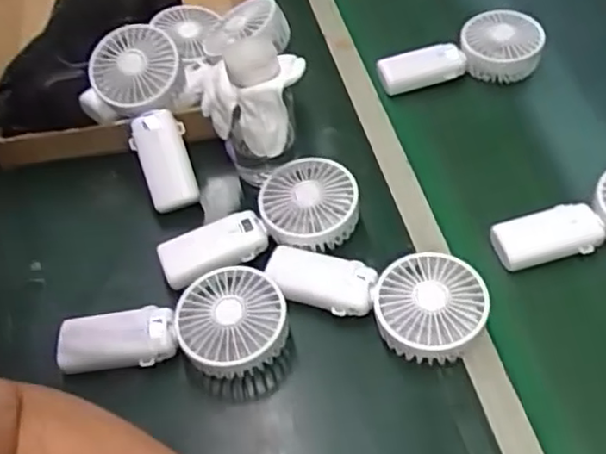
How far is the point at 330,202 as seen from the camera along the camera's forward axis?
585 millimetres

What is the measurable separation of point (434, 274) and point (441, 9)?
0.499 meters

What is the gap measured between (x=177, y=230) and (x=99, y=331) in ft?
0.374

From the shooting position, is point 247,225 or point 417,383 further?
point 247,225

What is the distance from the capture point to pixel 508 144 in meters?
0.699

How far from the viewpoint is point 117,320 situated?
538 millimetres

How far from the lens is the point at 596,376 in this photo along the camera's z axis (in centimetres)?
56.0

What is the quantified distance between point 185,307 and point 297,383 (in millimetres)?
113

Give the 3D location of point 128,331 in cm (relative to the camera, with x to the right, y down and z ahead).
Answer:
(-14.0, 8.4, 53.0)

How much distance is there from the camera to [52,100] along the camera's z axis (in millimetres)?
663

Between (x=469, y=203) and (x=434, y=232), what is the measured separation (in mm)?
59

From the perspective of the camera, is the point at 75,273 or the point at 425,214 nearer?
the point at 75,273

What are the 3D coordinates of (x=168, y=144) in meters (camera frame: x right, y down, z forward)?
(-0.126, -0.078, 0.619)

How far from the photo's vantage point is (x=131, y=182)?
639 mm

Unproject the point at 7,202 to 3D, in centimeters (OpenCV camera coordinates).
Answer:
(-28.4, -2.3, 63.4)

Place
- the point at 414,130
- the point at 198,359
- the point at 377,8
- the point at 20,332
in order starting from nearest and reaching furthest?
the point at 198,359 < the point at 20,332 < the point at 414,130 < the point at 377,8

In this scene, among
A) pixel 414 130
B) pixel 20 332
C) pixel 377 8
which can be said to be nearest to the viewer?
pixel 20 332

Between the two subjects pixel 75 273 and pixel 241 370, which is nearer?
pixel 241 370

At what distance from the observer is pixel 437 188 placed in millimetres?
689

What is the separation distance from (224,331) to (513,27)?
46.5cm

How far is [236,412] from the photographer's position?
0.555 metres

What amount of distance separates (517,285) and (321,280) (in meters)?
0.179

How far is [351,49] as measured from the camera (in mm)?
745
